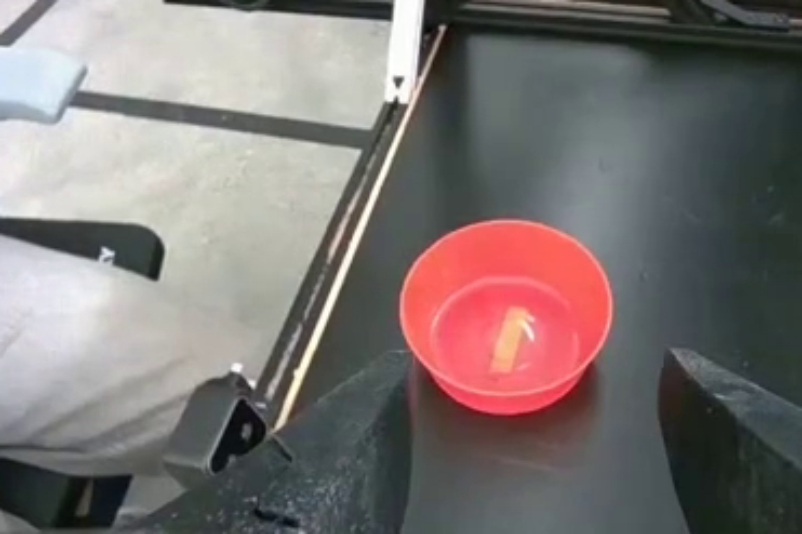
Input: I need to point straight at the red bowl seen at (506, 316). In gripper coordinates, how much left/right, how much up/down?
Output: Left by 0.001 m, down by 0.126 m.
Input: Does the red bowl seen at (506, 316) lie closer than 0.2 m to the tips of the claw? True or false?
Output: False.
